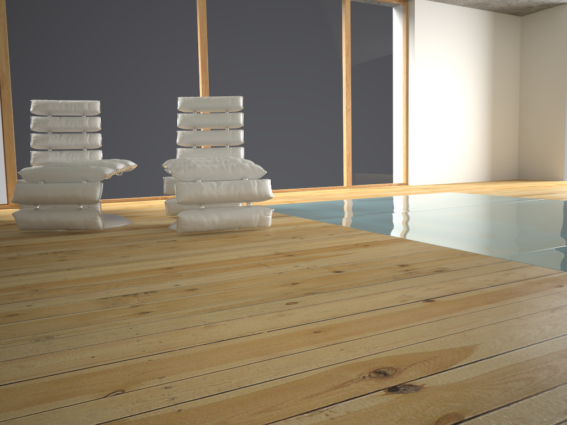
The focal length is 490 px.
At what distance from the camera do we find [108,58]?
4.84m

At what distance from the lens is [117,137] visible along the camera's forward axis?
492 centimetres

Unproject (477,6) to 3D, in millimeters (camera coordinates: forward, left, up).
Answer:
(6811, -2686, 2658)

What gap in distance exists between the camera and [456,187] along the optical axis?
6129mm

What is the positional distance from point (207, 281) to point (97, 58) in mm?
3803

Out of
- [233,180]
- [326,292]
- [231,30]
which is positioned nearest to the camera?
[326,292]

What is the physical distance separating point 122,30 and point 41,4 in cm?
73

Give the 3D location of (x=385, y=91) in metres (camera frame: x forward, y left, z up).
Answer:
(6.46, -1.34, 1.41)

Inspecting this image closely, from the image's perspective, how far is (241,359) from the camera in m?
1.06

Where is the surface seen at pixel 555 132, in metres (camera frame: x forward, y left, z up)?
(7.00, -3.88, 0.93)

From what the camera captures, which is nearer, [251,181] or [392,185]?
[251,181]

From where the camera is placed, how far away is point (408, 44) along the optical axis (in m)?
6.55

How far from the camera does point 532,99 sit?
7.29m

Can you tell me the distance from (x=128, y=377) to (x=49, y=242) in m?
1.89

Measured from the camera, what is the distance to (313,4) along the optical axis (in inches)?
231

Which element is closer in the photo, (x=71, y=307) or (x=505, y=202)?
(x=71, y=307)

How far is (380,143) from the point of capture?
21.3 ft

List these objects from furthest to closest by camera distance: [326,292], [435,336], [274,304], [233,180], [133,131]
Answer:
[133,131] → [233,180] → [326,292] → [274,304] → [435,336]

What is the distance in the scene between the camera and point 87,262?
6.87 feet

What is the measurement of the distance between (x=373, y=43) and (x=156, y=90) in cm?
290

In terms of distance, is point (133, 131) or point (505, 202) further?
point (133, 131)

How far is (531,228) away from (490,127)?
4926 mm

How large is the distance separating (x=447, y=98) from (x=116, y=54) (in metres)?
4.37
